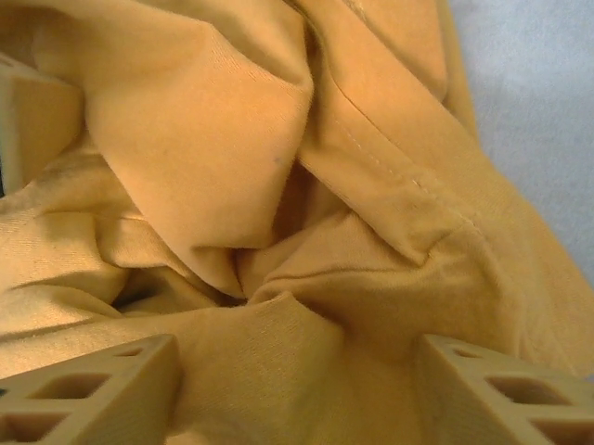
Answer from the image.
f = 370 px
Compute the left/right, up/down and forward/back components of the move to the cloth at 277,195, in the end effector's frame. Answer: Left: 0.2 in, then up: 1.3 in, then forward: 1.0 in.
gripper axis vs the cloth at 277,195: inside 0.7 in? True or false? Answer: False.
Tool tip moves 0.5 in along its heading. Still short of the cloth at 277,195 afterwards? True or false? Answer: True.
